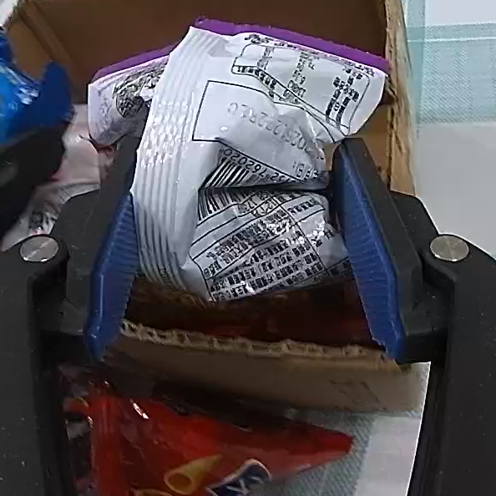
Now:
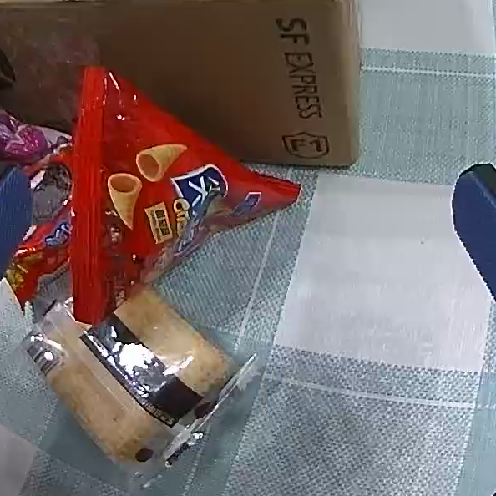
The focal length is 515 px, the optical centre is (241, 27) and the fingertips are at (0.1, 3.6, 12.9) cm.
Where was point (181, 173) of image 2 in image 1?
[217, 481]
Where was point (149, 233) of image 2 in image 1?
out of view
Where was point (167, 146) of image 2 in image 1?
[199, 460]
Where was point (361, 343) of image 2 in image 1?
out of view
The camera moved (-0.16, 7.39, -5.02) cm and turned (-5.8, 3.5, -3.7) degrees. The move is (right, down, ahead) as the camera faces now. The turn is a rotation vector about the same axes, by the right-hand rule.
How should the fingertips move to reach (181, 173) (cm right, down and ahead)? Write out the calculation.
Same point in image 1: (217, 481)
Lens distortion: too large to triangulate
Estimated depth ≈ 17.3 cm
Right of the camera ≈ -2.1 cm
Down from the camera ≈ 5.1 cm
Offset = (right, down, depth) - fingertips = (-2.1, 5.1, 17.3) - (0.1, 3.6, 12.9) = (-2.2, 1.5, 4.4) cm
If I closed now, would that point be between the fingertips? no
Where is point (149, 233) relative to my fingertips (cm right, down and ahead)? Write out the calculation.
Same point in image 1: out of view, so can't triangulate
Estimated depth ≈ 16.5 cm
Right of the camera ≈ -3.2 cm
Down from the camera ≈ 7.1 cm
Offset = (right, down, depth) - fingertips = (-3.2, 7.1, 16.5) - (0.1, 3.6, 12.9) = (-3.3, 3.5, 3.6) cm
If I closed now, would that point be between the fingertips? no
